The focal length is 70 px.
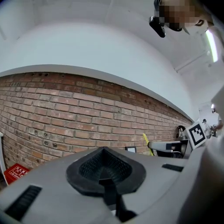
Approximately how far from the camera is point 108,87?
1.917ft

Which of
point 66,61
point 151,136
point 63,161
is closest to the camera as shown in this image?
point 63,161

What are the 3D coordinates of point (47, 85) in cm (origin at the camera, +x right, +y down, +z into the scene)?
(-54.2, -23.8, 38.3)

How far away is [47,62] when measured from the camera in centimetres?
28.7

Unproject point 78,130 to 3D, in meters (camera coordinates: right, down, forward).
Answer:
(-0.245, 0.134, 0.432)

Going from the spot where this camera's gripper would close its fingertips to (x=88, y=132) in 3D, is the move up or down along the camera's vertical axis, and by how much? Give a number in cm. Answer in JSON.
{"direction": "down", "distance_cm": 9.8}

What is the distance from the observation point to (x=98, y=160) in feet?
0.276

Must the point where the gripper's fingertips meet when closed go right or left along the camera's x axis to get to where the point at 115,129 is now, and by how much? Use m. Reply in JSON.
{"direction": "right", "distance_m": 0.034}

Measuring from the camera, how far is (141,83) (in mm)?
562

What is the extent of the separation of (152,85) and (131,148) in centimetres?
64.8

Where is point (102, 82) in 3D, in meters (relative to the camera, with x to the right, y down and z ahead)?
(-0.085, -0.272, 0.571)

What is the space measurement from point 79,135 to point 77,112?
171mm

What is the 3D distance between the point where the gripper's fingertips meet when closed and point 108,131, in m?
0.418

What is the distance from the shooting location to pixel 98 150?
0.312ft

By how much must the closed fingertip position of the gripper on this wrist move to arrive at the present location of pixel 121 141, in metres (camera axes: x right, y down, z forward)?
(0.093, 0.193, 0.431)

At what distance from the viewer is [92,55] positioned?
1.416 feet

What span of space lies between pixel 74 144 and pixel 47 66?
0.645 meters

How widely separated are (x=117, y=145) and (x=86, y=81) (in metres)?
0.610

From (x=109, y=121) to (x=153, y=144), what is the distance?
0.382m

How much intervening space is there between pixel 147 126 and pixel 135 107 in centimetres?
25.8

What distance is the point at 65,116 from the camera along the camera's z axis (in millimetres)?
409

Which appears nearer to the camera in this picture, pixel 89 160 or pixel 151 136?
pixel 89 160

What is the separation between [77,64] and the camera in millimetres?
373

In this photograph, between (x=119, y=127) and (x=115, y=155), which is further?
(x=119, y=127)

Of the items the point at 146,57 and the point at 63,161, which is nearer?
the point at 63,161

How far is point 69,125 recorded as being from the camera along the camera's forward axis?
41.1 cm

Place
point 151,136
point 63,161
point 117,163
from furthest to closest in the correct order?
point 151,136 > point 117,163 > point 63,161
